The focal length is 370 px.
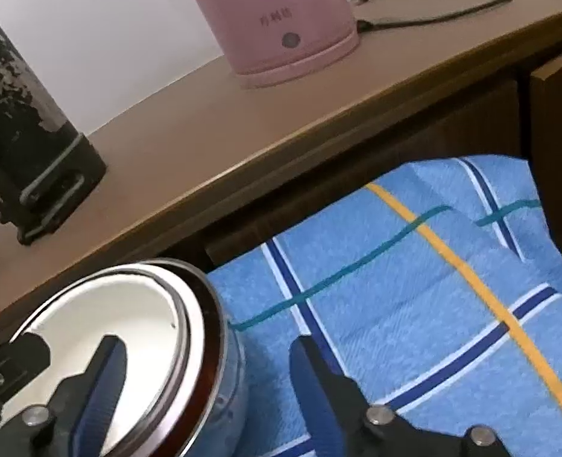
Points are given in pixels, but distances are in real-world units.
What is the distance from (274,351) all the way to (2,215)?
0.908 feet

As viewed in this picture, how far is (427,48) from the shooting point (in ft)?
0.888

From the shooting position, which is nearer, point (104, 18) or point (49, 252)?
point (49, 252)

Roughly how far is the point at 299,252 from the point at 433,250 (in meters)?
0.081

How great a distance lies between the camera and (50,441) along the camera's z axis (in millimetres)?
59

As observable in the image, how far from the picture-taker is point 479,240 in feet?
0.578

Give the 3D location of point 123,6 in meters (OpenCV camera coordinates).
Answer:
(-0.225, -0.354, 0.464)

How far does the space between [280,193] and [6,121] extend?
24.2cm

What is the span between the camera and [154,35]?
505 millimetres

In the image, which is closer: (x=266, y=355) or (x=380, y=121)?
(x=266, y=355)

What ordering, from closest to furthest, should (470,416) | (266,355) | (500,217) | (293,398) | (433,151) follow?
(470,416), (293,398), (266,355), (500,217), (433,151)

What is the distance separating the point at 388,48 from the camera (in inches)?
11.77

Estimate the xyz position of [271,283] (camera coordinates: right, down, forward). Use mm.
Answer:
(-6, 32, 213)

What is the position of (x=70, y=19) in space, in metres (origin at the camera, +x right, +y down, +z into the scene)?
(-0.307, -0.340, 0.441)

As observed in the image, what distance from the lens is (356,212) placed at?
0.229 metres

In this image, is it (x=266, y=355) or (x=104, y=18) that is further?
(x=104, y=18)

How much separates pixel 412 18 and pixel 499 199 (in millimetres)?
244

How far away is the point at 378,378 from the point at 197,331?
0.269ft

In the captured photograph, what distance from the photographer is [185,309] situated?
13.3 cm

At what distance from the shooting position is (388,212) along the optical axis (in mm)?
217

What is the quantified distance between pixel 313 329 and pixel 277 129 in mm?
141

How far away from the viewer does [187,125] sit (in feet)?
1.115

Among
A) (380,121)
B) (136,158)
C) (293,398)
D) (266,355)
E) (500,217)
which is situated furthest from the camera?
(136,158)
